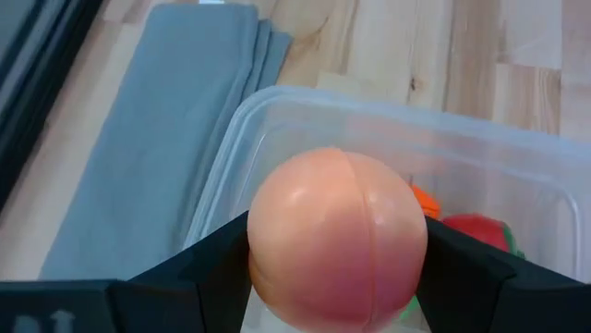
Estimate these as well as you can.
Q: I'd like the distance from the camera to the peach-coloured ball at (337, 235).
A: 73 millimetres
